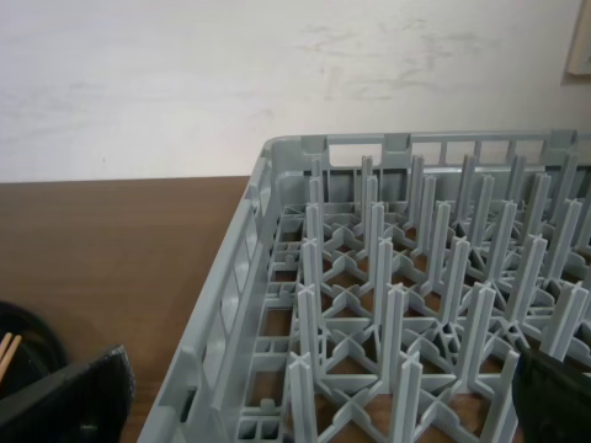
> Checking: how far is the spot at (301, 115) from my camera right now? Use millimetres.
602 millimetres.
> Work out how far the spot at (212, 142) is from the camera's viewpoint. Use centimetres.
62.6 centimetres.
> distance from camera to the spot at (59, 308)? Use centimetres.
39.5 centimetres.
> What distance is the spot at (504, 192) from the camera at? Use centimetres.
45.4 centimetres.
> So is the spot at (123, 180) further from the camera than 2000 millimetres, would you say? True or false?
False.
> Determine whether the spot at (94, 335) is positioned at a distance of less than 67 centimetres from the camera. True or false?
True.
